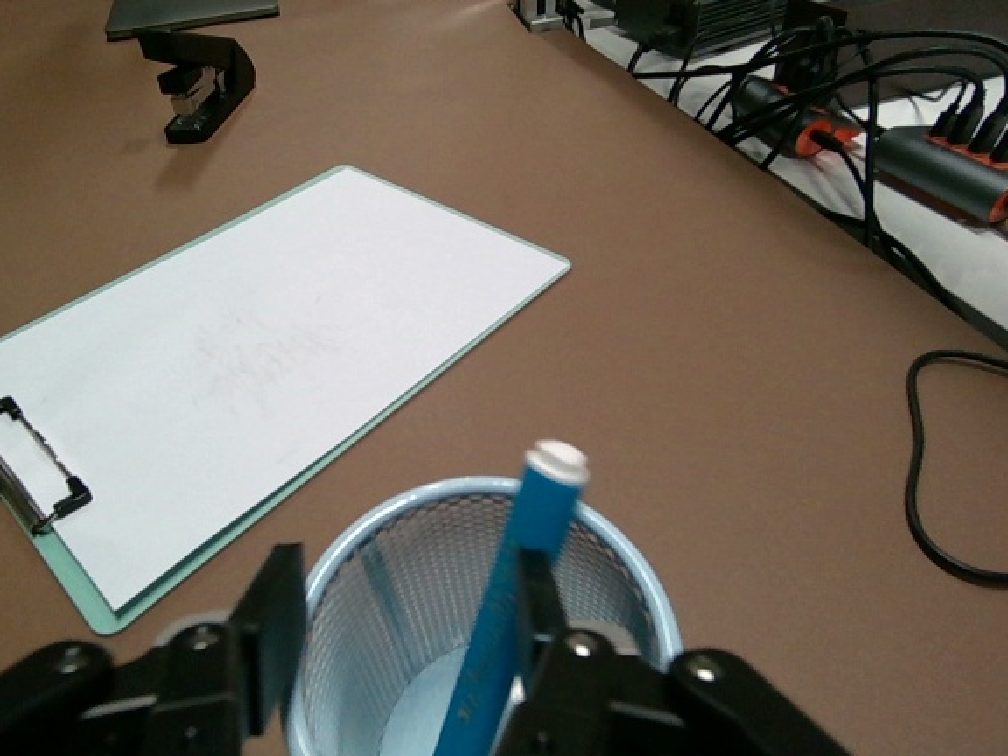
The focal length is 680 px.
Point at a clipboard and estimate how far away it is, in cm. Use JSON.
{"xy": [322, 305], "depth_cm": 39.9}
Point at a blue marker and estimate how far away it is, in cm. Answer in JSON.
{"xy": [555, 475], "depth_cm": 15.1}
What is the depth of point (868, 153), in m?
0.45
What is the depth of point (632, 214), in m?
0.46
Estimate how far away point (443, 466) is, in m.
0.31
